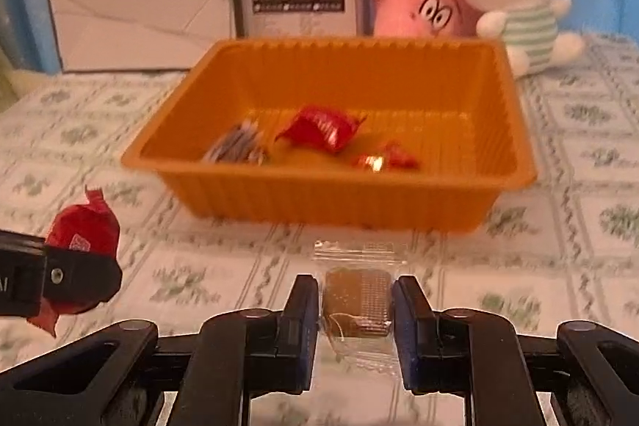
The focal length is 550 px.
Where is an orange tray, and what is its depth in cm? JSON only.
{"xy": [448, 98], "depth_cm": 49.7}
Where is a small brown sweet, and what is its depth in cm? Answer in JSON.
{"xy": [354, 291], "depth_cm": 13.1}
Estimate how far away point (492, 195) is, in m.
0.338
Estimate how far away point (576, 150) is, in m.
0.452
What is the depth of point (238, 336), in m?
0.087
